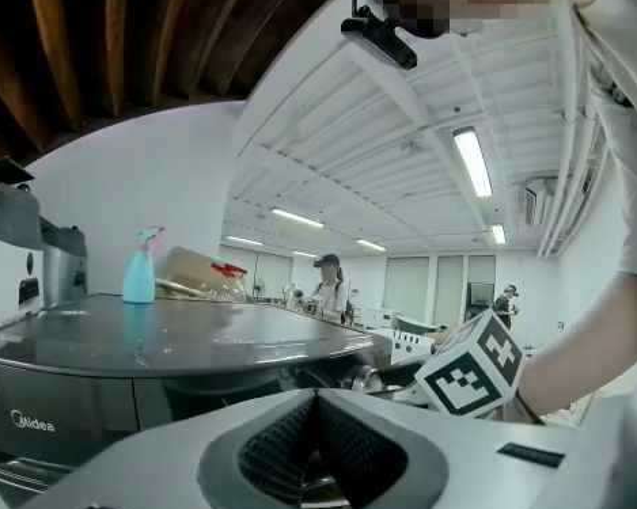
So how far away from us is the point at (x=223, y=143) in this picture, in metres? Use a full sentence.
The range from the camera to the point at (x=223, y=143) is 1.67 meters.
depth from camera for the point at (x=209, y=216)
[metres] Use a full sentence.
From the lens, the point at (x=209, y=216) is about 1.72 meters away.
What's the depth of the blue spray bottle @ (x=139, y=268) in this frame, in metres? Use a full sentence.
The camera's distance to the blue spray bottle @ (x=139, y=268) comes out to 0.41 meters.
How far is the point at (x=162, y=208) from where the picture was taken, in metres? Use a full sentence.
By my estimate, the point at (x=162, y=208) is 1.31 meters from the camera.
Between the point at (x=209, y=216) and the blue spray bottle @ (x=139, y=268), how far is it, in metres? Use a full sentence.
Going straight from the blue spray bottle @ (x=139, y=268) to the point at (x=209, y=216) covers 1.46 meters.
